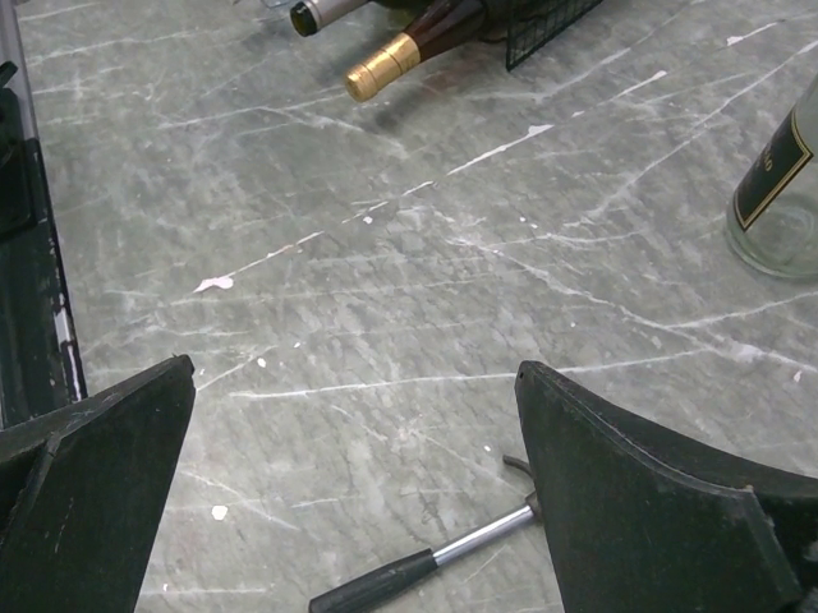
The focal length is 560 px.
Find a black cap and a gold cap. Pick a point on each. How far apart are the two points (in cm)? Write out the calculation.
Black cap: pixel (308, 31), depth ≈ 49.1 cm
Gold cap: pixel (395, 60), depth ≈ 45.9 cm
Difference across the image ≈ 8.6 cm
Depth difference = 49.1 - 45.9 = 3.2 cm
Distance = √(difference across the image² + depth difference²) = √(8.6² + 3.2²) = 9.2 cm
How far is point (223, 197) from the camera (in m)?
0.487
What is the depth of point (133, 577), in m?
0.114
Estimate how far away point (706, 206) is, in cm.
41.2
